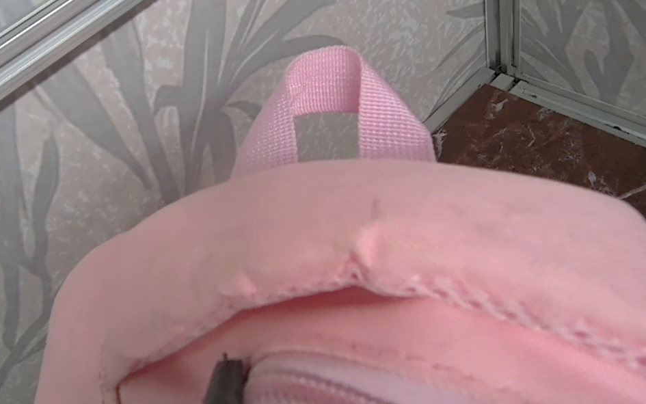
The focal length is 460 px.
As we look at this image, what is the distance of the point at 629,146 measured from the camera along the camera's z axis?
573 millimetres

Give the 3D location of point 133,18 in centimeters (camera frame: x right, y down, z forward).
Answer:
(-15.8, -14.3, 34.9)

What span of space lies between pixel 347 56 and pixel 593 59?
59.9 cm

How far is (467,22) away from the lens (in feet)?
2.155

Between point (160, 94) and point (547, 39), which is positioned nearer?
point (160, 94)

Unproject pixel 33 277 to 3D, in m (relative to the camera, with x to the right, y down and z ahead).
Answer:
(-0.268, 0.065, 0.403)

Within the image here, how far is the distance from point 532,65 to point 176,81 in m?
0.544

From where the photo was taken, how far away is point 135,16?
1.143 ft

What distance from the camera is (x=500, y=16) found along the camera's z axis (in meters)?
0.656

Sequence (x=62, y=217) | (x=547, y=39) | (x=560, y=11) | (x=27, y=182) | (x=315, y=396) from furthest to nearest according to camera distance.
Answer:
(x=547, y=39) → (x=560, y=11) → (x=62, y=217) → (x=27, y=182) → (x=315, y=396)

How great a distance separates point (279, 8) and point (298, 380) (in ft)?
1.373

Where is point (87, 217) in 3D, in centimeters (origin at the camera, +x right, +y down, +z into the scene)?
(-22.2, 1.4, 41.1)

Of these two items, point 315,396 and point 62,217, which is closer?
point 315,396

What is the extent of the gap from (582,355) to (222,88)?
40.6cm

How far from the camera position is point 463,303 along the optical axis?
0.086 meters

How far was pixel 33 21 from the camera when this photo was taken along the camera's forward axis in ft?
0.922

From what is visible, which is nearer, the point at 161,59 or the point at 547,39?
the point at 161,59

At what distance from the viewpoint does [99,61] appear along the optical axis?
0.347 metres

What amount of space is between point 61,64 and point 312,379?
347 mm

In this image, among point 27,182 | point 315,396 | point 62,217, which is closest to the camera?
point 315,396

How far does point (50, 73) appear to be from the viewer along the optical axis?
32.6 centimetres

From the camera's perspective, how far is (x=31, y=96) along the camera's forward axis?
0.326 metres
